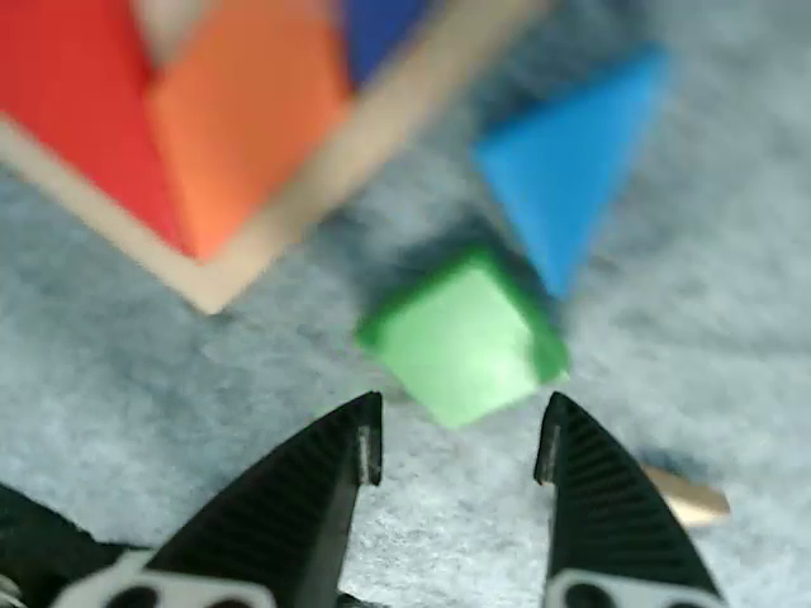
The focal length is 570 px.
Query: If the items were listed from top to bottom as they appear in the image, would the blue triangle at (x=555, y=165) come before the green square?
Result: yes
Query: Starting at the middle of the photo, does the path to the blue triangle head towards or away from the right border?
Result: towards
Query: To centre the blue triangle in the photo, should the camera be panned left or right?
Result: right
